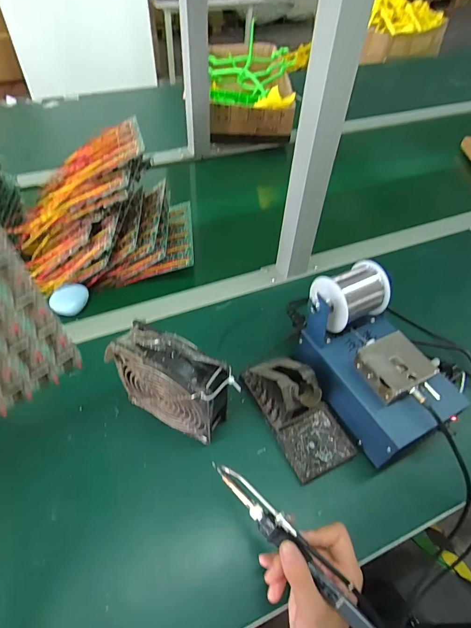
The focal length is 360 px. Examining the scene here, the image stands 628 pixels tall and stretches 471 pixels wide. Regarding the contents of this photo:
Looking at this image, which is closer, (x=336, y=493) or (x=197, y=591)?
(x=197, y=591)

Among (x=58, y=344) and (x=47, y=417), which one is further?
(x=47, y=417)

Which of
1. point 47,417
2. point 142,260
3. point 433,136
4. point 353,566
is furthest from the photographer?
point 433,136

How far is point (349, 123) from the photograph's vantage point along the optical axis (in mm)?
1141

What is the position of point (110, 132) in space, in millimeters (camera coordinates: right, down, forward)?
(-205, -288, 650)

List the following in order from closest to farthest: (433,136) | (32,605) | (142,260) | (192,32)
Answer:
(32,605) → (142,260) → (192,32) → (433,136)

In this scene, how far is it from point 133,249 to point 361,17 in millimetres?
376

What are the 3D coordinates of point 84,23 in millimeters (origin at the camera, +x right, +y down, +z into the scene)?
(-769, -1446, 2110)

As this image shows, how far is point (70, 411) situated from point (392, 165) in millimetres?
1006

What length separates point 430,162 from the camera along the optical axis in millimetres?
967

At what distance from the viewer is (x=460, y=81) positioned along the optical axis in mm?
1517

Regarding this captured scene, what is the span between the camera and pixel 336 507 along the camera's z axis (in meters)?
0.380

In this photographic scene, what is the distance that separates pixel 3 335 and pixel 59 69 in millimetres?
2458

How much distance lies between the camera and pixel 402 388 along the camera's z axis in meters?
0.383

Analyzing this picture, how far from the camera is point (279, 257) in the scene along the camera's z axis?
2.029 feet

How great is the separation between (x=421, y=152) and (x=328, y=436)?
0.867 meters

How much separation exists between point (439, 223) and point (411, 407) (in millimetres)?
591

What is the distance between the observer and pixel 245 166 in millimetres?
1003

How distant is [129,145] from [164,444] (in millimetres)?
444

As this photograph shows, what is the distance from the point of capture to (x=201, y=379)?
1.181 feet

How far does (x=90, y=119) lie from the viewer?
114.3cm

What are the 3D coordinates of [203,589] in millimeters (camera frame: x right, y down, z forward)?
(-33, 290, 335)
